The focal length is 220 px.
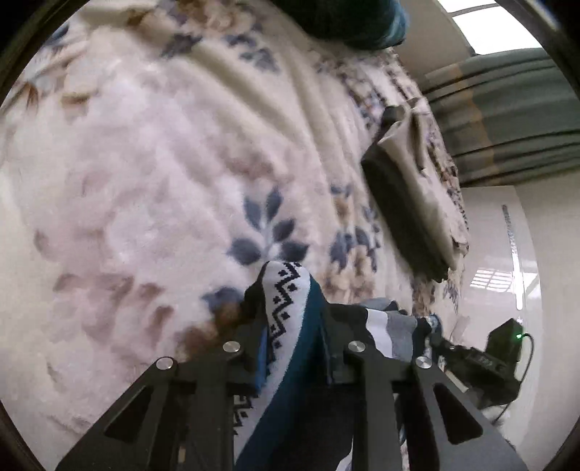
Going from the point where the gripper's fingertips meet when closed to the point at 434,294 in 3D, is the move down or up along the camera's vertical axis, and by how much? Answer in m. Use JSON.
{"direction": "down", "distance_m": 0.095}

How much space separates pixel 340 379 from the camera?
68 millimetres

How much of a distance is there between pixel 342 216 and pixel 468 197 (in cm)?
154.7

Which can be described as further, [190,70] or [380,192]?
[380,192]

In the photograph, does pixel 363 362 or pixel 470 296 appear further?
pixel 470 296

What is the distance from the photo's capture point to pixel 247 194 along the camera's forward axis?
6.52 inches

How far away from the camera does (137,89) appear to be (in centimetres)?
10.6

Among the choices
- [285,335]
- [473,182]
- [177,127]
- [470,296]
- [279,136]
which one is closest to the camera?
[285,335]

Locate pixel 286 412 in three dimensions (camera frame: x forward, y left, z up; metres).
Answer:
(0.077, 0.003, -0.075)

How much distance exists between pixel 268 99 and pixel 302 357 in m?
0.219

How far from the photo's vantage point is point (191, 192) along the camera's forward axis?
13.6 cm

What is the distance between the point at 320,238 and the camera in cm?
21.9

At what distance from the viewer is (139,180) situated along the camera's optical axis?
112 millimetres

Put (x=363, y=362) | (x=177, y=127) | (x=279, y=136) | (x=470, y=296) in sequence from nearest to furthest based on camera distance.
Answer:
(x=363, y=362) → (x=177, y=127) → (x=279, y=136) → (x=470, y=296)

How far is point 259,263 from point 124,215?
102mm

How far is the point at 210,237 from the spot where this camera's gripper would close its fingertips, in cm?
6.9

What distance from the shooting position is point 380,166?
11.13 inches

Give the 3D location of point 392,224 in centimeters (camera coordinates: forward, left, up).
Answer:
(32.6, -15.5, 3.1)

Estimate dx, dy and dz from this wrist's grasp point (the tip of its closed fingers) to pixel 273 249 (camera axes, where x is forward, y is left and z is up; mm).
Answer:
(45, 16, 30)

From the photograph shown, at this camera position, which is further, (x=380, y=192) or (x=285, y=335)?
(x=380, y=192)

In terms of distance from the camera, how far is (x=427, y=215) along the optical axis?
30.2 centimetres

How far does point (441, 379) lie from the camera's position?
0.055m

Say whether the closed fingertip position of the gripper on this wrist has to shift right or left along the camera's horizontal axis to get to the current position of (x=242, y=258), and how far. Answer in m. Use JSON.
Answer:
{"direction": "left", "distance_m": 0.037}

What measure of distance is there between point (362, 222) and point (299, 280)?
0.629 ft

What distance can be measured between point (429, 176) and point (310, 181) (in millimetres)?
250

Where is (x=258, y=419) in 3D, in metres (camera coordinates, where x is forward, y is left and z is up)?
(0.070, 0.015, -0.073)
